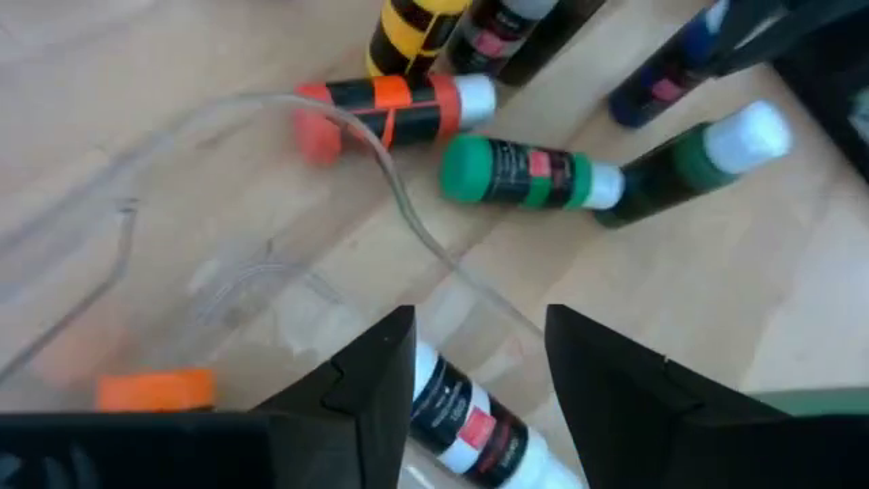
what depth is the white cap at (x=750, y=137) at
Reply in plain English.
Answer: The white cap at (x=750, y=137) appears at a camera distance of 193 mm.
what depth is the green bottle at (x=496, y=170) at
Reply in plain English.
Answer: The green bottle at (x=496, y=170) appears at a camera distance of 217 mm.
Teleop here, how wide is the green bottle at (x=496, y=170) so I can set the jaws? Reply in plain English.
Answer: The span of the green bottle at (x=496, y=170) from edge to edge is 31 mm.
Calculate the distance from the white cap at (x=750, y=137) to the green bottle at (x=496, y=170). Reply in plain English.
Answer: The distance from the white cap at (x=750, y=137) to the green bottle at (x=496, y=170) is 112 mm.
